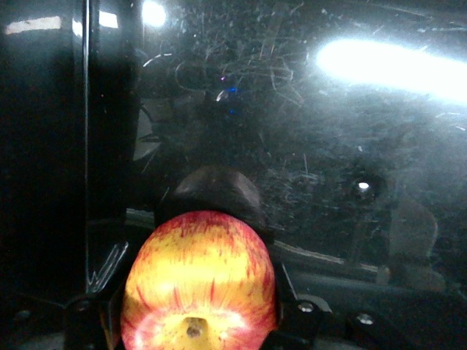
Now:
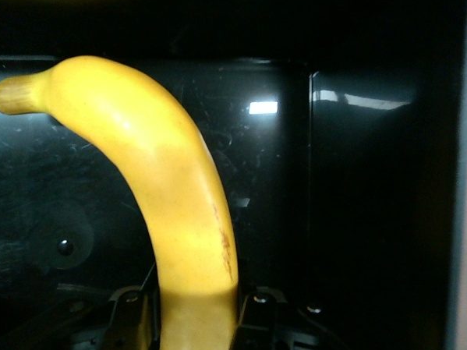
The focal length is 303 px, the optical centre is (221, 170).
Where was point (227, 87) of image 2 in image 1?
out of view
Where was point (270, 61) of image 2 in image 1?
out of view
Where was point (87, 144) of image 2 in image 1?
hidden
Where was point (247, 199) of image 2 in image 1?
out of view
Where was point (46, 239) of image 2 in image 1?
[345, 178]
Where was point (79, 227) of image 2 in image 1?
[387, 172]
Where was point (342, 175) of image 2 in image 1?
out of view
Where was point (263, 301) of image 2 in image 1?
on the gripper
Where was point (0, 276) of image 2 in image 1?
[285, 207]
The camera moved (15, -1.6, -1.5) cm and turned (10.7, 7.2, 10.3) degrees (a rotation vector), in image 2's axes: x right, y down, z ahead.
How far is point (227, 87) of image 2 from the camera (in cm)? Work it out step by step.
In image 1: out of view, so can't triangulate
Depth by eye ≈ 17.6 cm
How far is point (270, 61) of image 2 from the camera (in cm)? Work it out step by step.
In image 1: out of view, so can't triangulate
Depth by eye ≈ 17.7 cm
